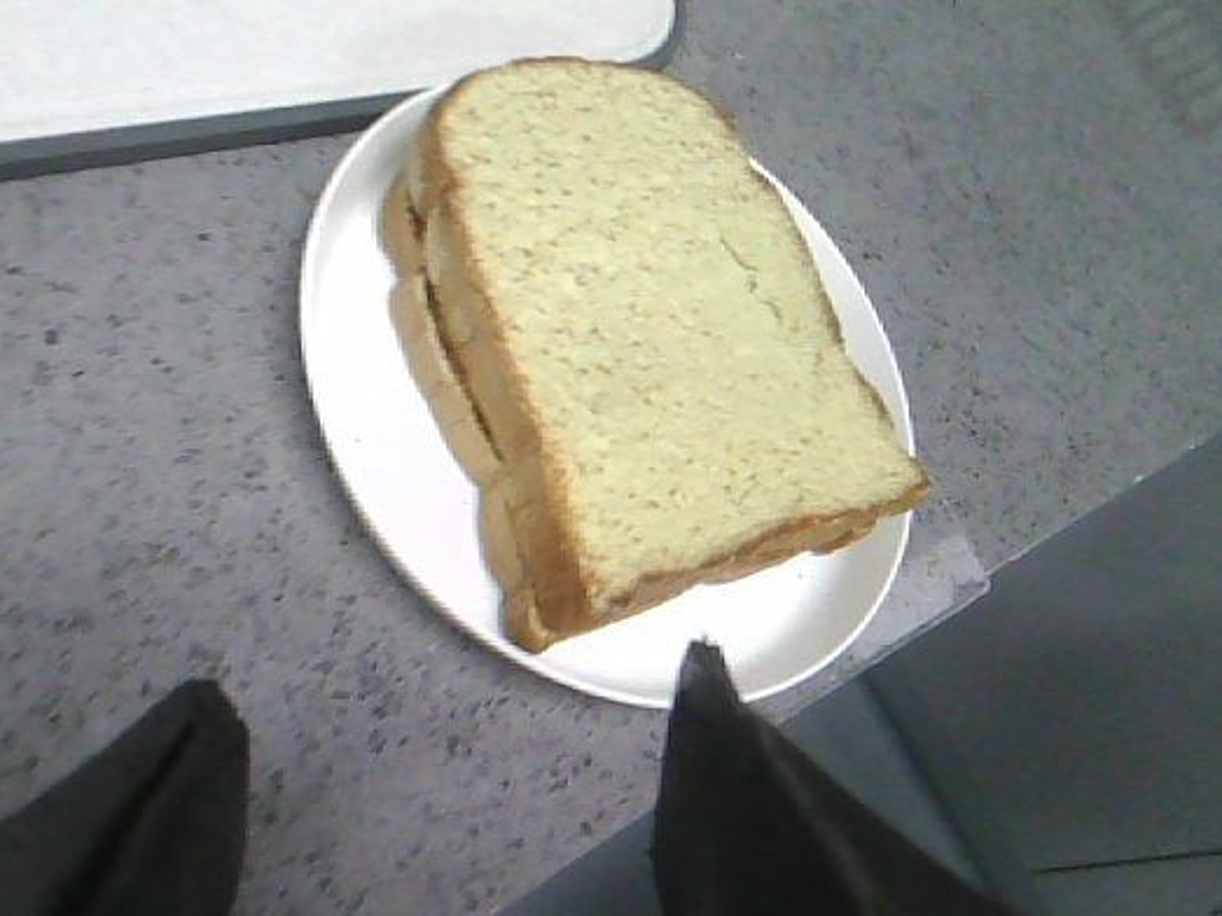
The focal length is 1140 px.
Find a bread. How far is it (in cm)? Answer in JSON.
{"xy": [615, 321], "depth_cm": 28.3}
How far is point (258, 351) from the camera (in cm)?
28.0
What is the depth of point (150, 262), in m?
0.277
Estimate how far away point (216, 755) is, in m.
0.110
